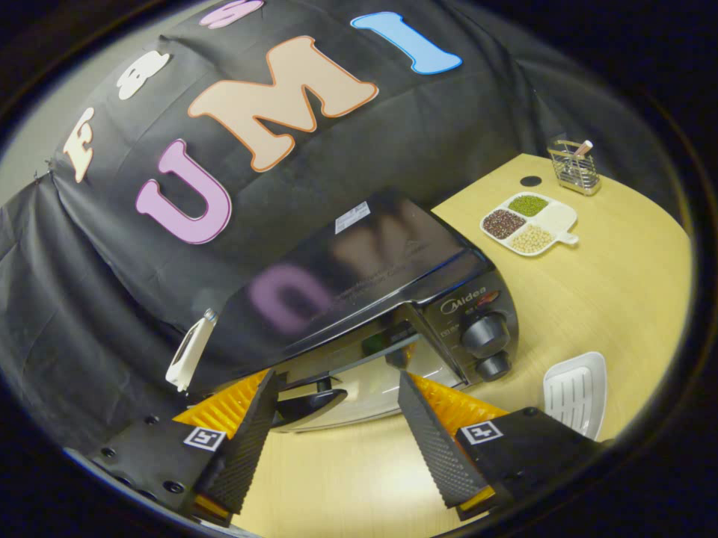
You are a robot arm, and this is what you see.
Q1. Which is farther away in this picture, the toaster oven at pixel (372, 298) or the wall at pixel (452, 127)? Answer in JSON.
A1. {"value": "wall"}

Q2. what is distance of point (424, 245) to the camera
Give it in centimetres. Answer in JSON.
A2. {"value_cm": 16}

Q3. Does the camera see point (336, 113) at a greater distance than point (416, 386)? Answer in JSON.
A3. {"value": true}

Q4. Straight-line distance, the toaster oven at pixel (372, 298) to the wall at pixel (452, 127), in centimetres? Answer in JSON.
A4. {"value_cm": 58}

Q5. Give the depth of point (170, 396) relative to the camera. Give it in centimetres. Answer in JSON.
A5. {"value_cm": 57}

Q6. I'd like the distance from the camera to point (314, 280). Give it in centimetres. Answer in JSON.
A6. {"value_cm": 21}

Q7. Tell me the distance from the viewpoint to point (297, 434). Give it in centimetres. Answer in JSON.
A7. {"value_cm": 28}

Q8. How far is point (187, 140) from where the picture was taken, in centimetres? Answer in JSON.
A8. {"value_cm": 40}

